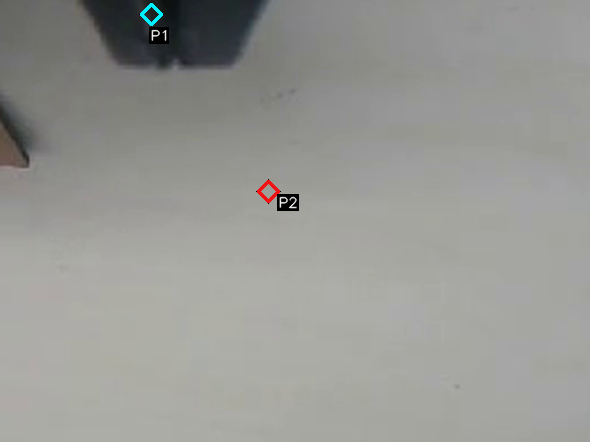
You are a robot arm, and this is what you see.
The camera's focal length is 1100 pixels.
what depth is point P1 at ~10.1 cm
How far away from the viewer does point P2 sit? ~42.8 cm
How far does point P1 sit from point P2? ~32.7 cm
